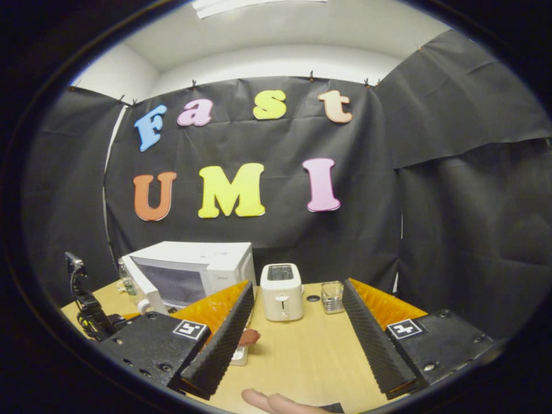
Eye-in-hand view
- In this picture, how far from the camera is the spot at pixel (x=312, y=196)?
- 0.902 m
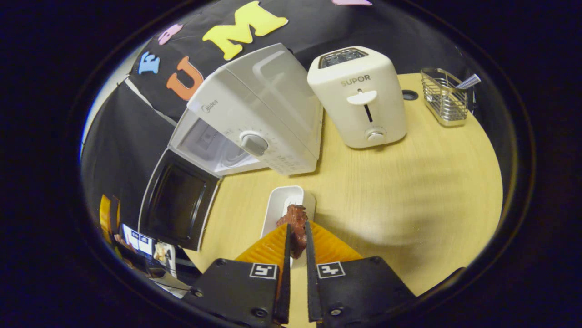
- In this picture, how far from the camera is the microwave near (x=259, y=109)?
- 0.162 m
